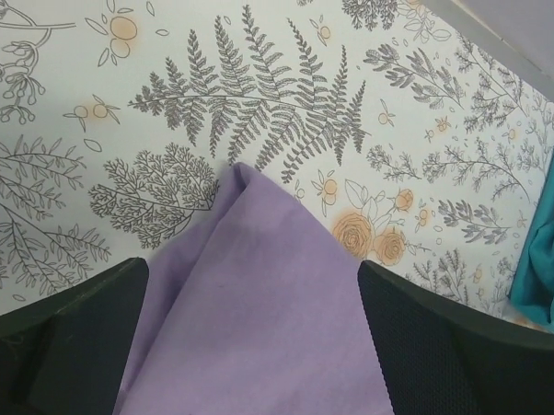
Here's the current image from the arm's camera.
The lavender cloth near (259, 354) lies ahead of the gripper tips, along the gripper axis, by 0.6 cm.
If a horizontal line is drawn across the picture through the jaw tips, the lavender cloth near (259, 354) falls below it.
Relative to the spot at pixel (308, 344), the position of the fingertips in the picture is higher.
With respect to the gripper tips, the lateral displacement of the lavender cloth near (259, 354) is 0.5 cm to the right.
